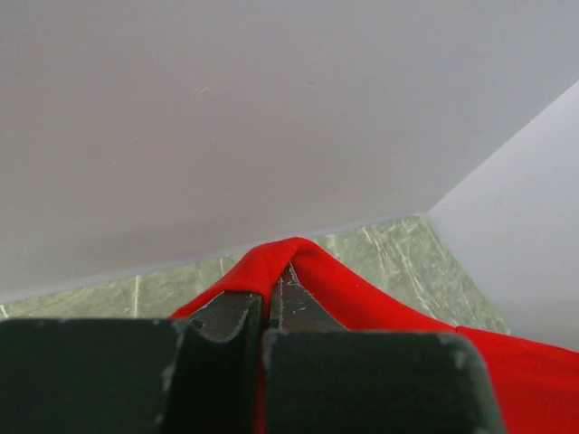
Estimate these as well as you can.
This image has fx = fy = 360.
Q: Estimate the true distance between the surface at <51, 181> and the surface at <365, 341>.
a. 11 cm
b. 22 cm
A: b
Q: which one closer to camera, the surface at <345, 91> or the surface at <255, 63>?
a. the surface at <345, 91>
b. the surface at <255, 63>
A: b
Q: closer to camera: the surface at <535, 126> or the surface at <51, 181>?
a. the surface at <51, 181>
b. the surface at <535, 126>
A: a
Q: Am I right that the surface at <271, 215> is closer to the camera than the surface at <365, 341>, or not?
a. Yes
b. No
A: b
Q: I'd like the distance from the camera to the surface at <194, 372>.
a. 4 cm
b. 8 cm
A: a
